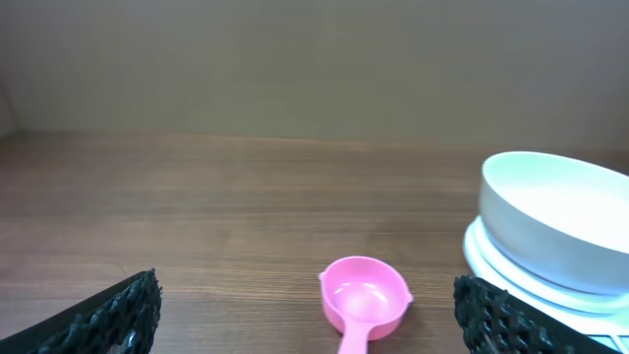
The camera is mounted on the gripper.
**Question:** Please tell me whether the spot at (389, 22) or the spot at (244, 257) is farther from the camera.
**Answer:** spot at (389, 22)

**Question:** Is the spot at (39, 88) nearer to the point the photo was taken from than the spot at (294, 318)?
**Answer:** No.

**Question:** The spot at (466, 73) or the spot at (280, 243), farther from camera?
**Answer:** spot at (466, 73)

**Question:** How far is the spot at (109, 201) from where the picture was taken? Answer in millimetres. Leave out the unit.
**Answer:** 412

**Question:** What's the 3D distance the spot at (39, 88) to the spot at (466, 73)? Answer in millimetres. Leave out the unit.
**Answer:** 758

